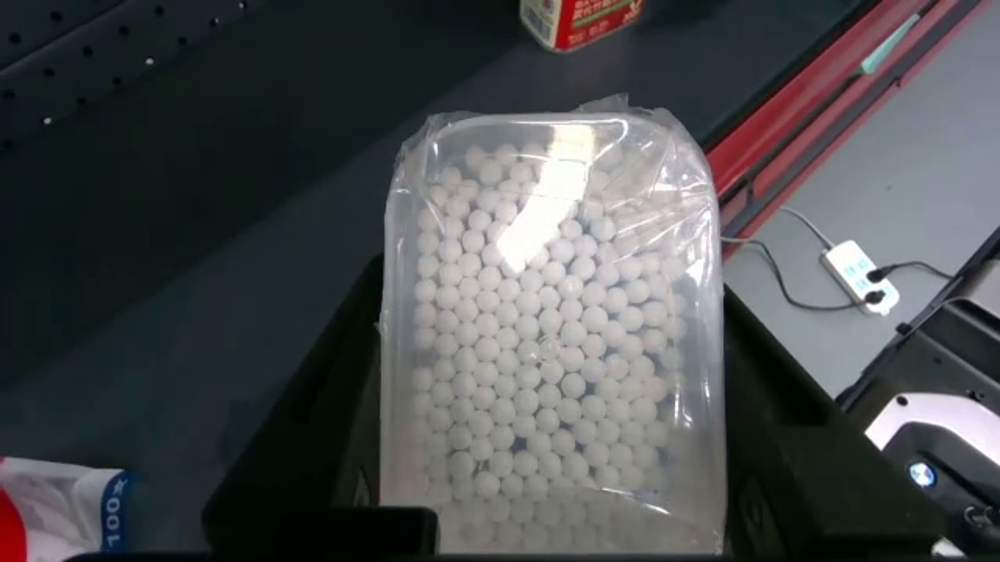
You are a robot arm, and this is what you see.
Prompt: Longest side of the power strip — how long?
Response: Probably 0.19 m.

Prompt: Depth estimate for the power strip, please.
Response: That's 1.23 m.

